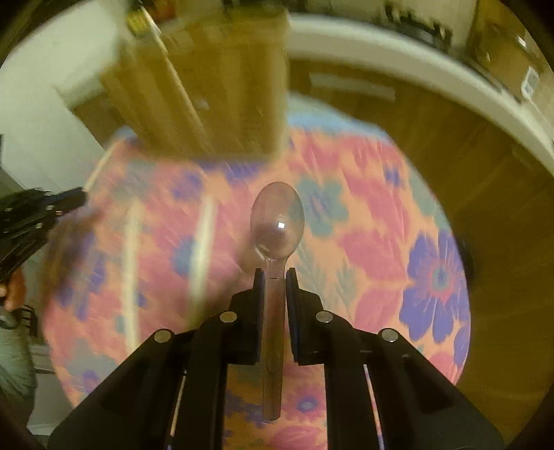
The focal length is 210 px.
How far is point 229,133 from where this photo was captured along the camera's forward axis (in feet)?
0.61

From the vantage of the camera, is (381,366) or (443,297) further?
(443,297)

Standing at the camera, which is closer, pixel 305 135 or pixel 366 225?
pixel 366 225

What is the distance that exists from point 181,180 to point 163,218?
48mm

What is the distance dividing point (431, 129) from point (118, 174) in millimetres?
544

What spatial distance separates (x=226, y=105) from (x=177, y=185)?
108mm

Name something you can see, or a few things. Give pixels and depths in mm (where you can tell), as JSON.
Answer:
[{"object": "cloth", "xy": [204, 249], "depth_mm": 185}, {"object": "clear plastic spoon", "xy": [277, 217]}]

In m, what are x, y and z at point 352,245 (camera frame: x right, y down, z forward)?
(0.070, 0.018, 0.185)

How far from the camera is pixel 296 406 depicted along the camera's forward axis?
131 millimetres

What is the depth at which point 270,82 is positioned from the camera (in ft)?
0.42

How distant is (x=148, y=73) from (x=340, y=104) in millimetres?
306

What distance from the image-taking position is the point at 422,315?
155 millimetres

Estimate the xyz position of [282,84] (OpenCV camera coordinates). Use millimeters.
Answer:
(5, -112, 143)

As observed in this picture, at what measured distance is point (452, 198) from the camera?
1.570 feet

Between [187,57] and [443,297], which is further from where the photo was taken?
[443,297]

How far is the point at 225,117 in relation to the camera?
0.17m

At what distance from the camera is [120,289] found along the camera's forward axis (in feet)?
0.56

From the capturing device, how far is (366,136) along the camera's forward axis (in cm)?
23.5
